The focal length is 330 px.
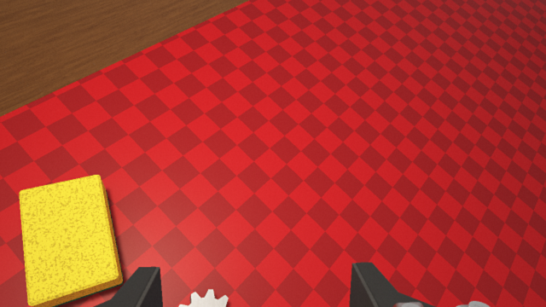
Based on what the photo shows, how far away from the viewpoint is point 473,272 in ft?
1.276

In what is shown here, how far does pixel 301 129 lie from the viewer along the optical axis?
16.68 inches

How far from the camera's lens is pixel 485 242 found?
0.413 metres

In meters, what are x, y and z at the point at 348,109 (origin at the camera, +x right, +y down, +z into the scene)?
(0.104, -0.061, 0.461)

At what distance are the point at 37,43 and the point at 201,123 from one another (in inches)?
55.16

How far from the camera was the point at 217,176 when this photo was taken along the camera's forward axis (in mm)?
363

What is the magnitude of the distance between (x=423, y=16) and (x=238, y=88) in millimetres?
417

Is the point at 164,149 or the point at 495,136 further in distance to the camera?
the point at 495,136

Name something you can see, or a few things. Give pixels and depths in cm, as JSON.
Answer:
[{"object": "sponge", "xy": [68, 241], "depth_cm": 26.3}]

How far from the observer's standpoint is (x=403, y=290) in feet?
1.168

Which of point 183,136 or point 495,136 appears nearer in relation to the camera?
point 183,136

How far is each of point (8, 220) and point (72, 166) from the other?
0.068 meters

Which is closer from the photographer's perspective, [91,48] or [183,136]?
[183,136]

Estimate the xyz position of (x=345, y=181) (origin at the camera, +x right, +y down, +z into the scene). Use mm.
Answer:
(88, 33, 403)

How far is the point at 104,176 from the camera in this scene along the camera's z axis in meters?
0.332

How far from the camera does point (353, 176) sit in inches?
16.11

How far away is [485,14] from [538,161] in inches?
13.81

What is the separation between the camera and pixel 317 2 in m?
0.559
